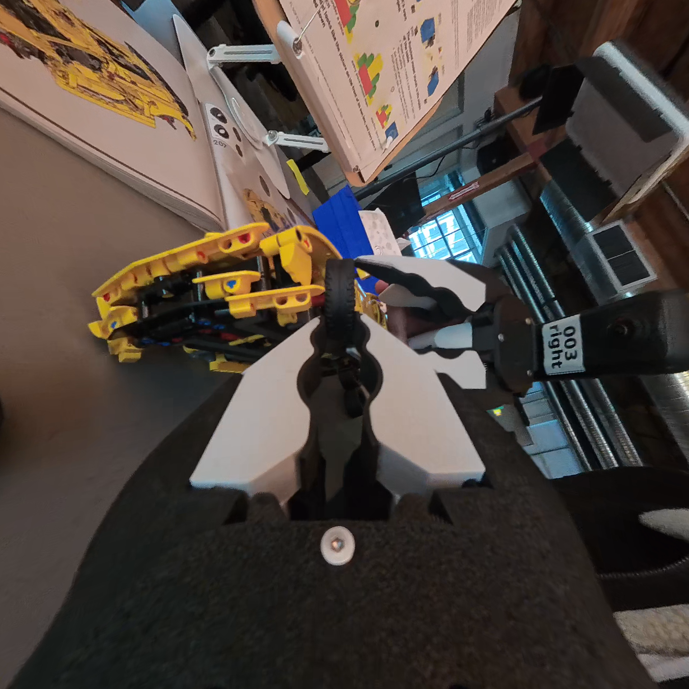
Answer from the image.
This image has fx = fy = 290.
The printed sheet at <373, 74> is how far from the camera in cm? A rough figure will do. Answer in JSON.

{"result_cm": 41}

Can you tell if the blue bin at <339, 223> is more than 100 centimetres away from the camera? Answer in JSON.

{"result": false}

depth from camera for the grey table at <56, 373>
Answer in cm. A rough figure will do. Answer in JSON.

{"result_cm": 13}

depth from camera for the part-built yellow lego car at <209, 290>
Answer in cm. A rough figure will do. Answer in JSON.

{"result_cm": 11}

